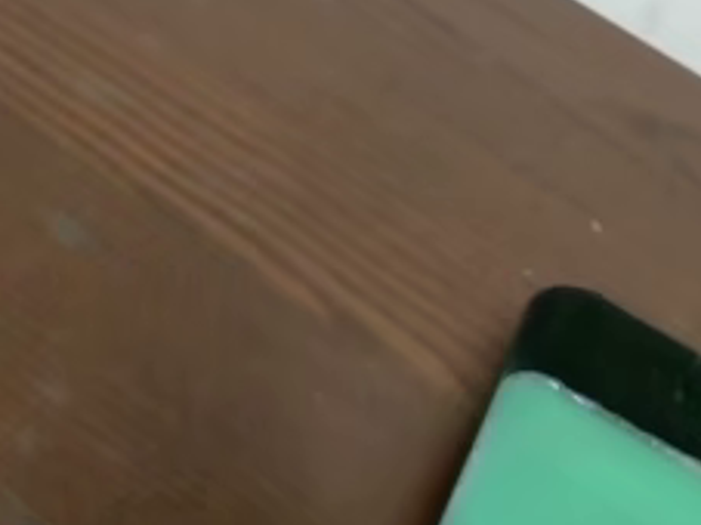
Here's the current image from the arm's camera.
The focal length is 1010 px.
does the point at [208, 331] exceed 40 cm in distance from the camera
No
From the camera's point of view, is the point at [526, 29] or the point at [128, 378] farther away? Reply in plain English.
The point at [526, 29] is further.
What's the depth to the point at [155, 13] (cm)? Reply in plain English.
Maybe 42 cm.
